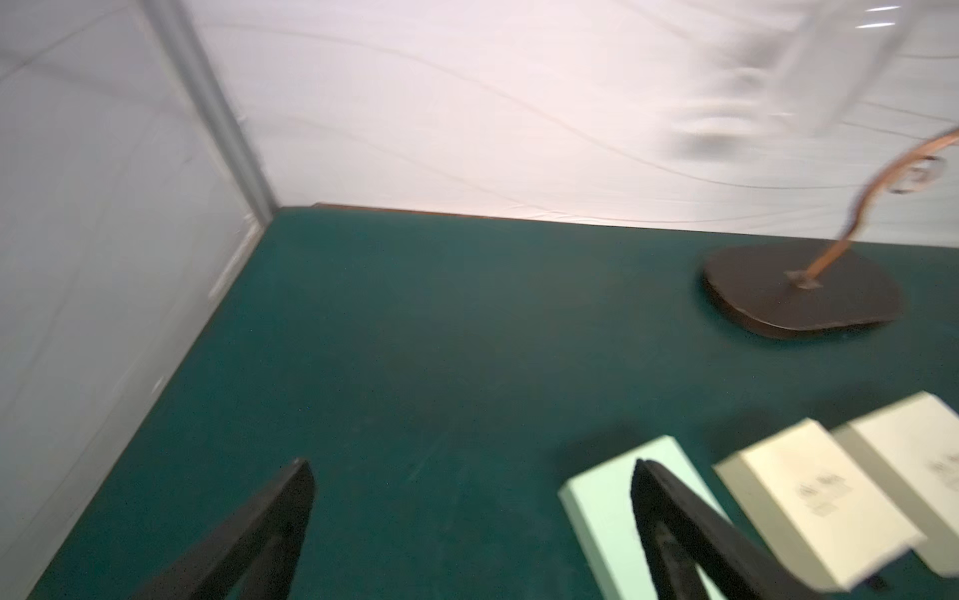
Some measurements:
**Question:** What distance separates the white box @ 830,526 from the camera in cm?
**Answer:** The camera is 22.4 centimetres from the white box @ 830,526.

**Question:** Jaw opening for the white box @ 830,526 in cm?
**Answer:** About 8.6 centimetres, judging by the image.

